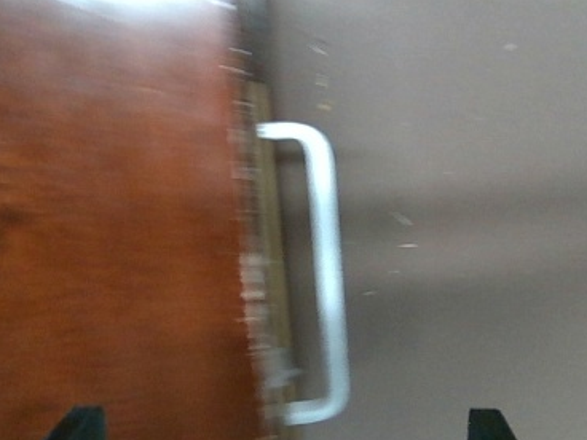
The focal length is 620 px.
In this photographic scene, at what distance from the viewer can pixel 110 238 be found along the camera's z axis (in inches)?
10.55

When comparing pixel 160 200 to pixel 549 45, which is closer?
pixel 160 200

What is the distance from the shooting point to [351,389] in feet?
1.700

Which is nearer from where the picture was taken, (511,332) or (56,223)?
(56,223)

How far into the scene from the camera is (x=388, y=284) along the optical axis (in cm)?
49.5

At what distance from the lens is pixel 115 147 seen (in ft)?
0.846

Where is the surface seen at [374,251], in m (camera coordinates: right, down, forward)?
(0.064, 0.024, 0.489)

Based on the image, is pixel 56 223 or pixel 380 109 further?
pixel 380 109

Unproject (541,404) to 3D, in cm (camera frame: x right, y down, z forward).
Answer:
(21.0, 15.6, 51.7)

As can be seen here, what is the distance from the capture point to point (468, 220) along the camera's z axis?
0.481 metres

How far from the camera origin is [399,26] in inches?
17.61

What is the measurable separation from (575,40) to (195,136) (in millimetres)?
329

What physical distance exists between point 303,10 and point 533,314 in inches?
11.91

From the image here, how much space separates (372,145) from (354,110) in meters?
0.030

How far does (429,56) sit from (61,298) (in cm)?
31.1

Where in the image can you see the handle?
(324, 275)

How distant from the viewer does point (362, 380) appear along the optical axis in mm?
516

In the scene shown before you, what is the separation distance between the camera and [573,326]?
1.639 feet
